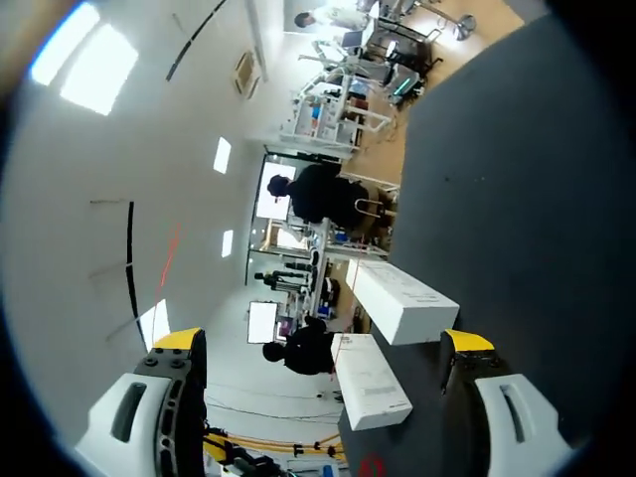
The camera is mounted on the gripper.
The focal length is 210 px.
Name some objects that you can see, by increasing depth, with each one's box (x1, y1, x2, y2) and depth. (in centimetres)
white cardboard box: [346, 259, 459, 345]; 24.5 cm
white cardboard box: [331, 334, 412, 430]; 31.6 cm
white workbench: [309, 219, 331, 316]; 202.7 cm
computer monitor: [255, 162, 296, 221]; 223.6 cm
white workbench: [336, 75, 393, 133]; 241.6 cm
computer monitor: [247, 301, 278, 344]; 244.6 cm
computer monitor: [275, 317, 295, 341]; 255.2 cm

